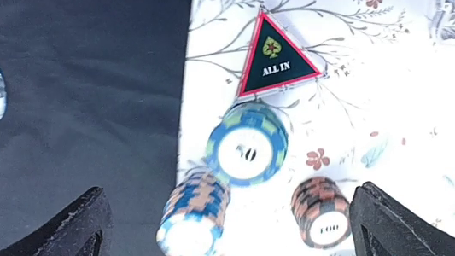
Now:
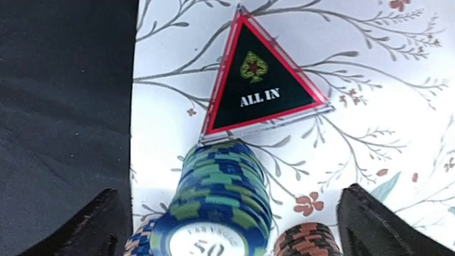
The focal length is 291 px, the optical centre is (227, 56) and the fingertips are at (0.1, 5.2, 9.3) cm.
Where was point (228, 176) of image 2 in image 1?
[257, 108]
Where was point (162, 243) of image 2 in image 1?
[214, 149]
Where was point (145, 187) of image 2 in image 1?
[190, 145]
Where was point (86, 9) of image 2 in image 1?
[153, 8]
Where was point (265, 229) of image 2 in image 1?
[283, 138]
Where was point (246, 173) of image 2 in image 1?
[269, 111]
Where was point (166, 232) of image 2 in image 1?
[218, 139]
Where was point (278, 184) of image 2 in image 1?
[292, 140]
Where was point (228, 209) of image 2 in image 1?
[259, 118]
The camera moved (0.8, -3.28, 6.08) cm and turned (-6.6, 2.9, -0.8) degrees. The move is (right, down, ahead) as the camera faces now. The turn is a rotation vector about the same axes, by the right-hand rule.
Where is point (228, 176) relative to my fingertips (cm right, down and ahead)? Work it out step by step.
In image 1: (257, 108)
Lens distortion: small
Corrected for the turn = (257, 108) rotated by (6.6, -2.9, 0.8) degrees = (241, 74)
Parallax in y = 74 - 176 = -102 px
Pixels from centre = 74 - 56 = 18 px
Depth = (focal length × move down - pixels from centre × move ahead) / parallax = (291 × (-3.28) - 18 × 6.08) / (-102) = (-954.48 - 109.44) / (-102) = -1063.92 / (-102) = 10.4 cm
Right of the camera ≈ 0.0 cm
Down from the camera ≈ 4.6 cm
From the fingertips = (right, down, depth) - fingertips = (0.0, 4.6, 10.4) - (0.1, 5.2, 9.3) = (-0.1, -0.6, 1.1) cm
If I closed now, would that point be between the fingertips? maybe
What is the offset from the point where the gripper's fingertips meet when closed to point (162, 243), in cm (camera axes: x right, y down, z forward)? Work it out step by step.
In image 1: (214, 149)
Lens distortion: too large to triangulate
Estimated depth ≈ 8.2 cm
Right of the camera ≈ -2.2 cm
Down from the camera ≈ 6.3 cm
From the fingertips = (right, down, depth) - fingertips = (-2.2, 6.3, 8.2) - (0.1, 5.2, 9.3) = (-2.3, 1.1, -1.1) cm
If I closed now, would that point be between the fingertips? maybe
